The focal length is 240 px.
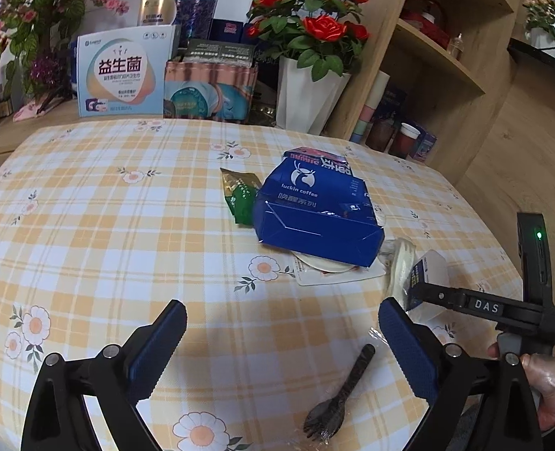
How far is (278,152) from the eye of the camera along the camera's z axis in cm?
42.6

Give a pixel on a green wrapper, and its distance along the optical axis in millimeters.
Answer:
[240, 200], 280 millimeters

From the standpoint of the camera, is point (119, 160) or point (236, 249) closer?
point (236, 249)

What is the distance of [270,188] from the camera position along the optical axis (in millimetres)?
295

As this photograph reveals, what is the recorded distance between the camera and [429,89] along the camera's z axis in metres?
0.691

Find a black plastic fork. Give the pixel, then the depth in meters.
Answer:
[342, 394], 0.160 meters

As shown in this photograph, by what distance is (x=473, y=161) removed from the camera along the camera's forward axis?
648mm

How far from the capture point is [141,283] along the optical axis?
19.0 centimetres

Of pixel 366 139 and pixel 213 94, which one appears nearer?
pixel 213 94

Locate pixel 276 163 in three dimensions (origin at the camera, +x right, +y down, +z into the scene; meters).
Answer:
(-0.002, -0.102, 0.393)

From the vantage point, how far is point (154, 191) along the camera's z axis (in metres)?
0.278

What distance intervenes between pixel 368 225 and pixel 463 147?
0.729 metres

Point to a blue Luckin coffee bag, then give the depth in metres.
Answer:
(314, 214), 0.212 metres

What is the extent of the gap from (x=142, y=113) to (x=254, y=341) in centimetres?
59.2

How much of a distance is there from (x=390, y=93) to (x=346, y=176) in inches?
26.94

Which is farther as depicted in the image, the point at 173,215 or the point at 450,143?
the point at 450,143

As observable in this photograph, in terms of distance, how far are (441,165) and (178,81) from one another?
834mm

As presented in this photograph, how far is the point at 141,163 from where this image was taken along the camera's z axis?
12.25 inches

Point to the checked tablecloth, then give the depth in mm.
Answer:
[105,245], 204 mm

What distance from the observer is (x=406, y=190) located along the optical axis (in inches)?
18.51

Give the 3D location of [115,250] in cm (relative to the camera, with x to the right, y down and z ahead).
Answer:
(-16.3, 2.4, 20.4)
